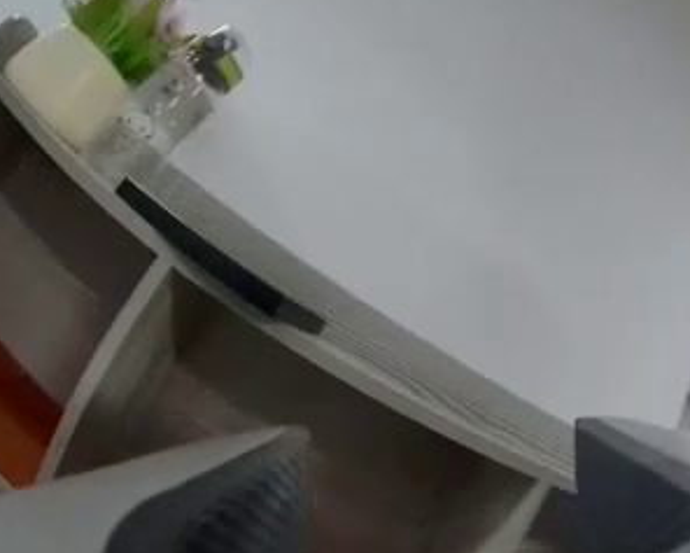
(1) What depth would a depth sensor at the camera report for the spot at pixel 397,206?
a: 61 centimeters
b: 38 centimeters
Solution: b
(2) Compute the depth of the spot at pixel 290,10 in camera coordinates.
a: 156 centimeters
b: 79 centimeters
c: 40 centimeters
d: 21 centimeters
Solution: c
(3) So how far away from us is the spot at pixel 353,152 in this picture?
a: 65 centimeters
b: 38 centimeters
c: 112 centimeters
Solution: b
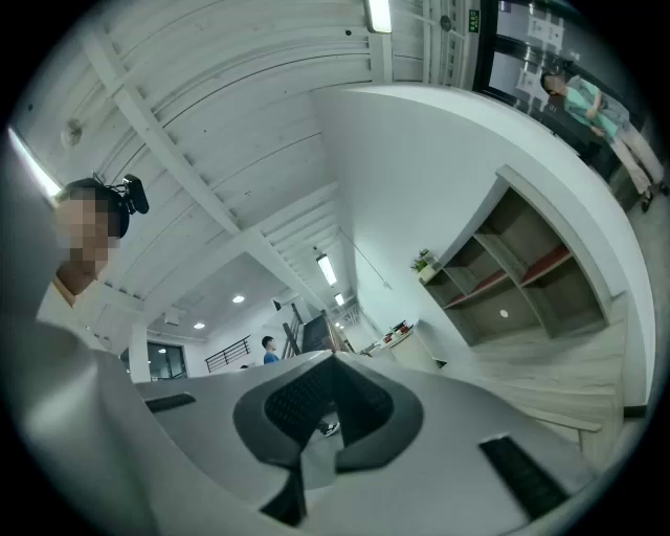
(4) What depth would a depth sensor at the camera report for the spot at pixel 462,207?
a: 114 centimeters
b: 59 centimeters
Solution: b
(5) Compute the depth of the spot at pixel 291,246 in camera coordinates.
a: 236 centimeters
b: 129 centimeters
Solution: a
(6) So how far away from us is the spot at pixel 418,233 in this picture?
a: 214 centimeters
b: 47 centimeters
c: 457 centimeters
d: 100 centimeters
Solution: d
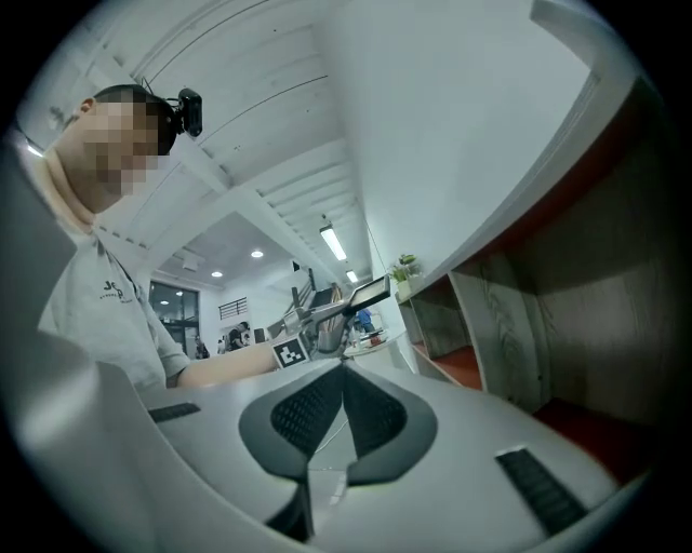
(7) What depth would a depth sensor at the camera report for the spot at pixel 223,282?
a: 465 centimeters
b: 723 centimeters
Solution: b
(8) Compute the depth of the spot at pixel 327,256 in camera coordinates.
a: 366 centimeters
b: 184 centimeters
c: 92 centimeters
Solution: a
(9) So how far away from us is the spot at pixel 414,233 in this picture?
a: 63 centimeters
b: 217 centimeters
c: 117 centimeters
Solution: a
